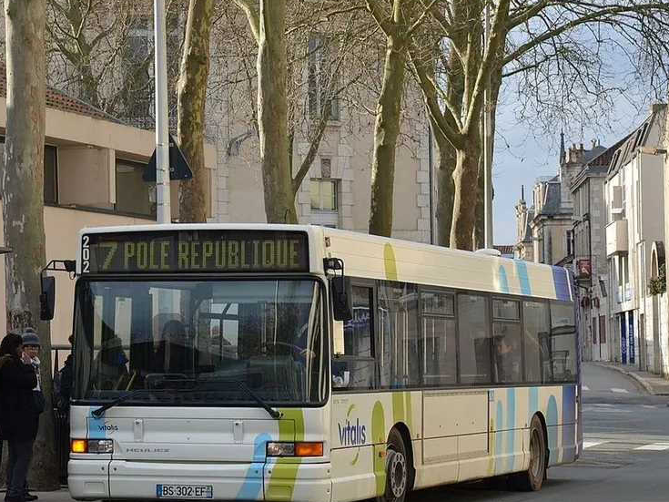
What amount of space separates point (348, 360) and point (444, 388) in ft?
8.99

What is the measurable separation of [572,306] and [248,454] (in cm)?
1001

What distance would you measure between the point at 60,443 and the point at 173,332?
14.1ft

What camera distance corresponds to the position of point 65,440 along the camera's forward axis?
17.3 m

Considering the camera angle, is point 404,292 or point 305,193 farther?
point 305,193

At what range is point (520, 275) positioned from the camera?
64.1 ft

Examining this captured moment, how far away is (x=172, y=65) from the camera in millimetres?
37634

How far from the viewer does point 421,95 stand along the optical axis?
3665cm

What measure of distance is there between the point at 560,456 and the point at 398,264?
258 inches

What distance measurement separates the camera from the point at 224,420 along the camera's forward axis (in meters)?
13.3

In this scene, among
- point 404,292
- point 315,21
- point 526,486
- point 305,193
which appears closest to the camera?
point 404,292

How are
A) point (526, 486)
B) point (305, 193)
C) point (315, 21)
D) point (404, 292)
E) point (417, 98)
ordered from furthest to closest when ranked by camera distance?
point (305, 193)
point (417, 98)
point (315, 21)
point (526, 486)
point (404, 292)

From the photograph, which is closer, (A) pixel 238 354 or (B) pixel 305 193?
(A) pixel 238 354

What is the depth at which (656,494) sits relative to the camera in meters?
18.7

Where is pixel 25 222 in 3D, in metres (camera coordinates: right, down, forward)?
(-3.35, -0.31, 16.91)

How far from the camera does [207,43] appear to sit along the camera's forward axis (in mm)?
22421

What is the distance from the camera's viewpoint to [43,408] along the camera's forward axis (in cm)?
1534

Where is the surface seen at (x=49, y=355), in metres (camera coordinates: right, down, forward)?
(-3.12, 1.15, 17.09)

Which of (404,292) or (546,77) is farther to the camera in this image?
(546,77)

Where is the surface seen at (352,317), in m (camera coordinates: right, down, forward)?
(0.16, 0.59, 14.06)

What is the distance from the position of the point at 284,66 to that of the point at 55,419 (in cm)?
868

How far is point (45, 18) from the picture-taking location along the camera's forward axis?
58.2 feet

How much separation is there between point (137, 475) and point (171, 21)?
24939 millimetres
